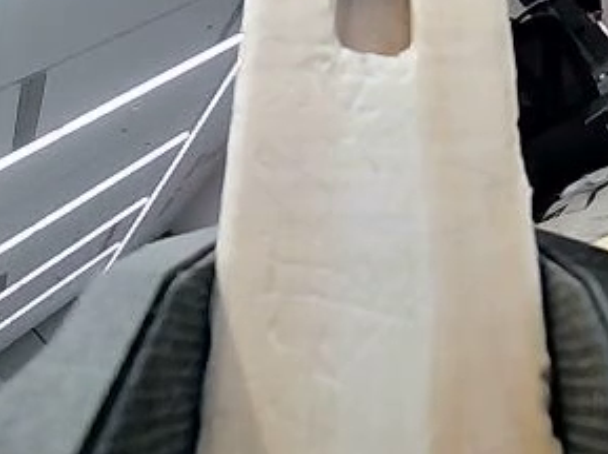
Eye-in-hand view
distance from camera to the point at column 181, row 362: 7.0 cm
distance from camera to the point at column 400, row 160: 8.0 cm
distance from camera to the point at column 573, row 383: 6.5 cm
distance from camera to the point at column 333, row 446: 6.8 cm
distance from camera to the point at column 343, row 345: 7.2 cm
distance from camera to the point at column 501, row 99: 8.2 cm
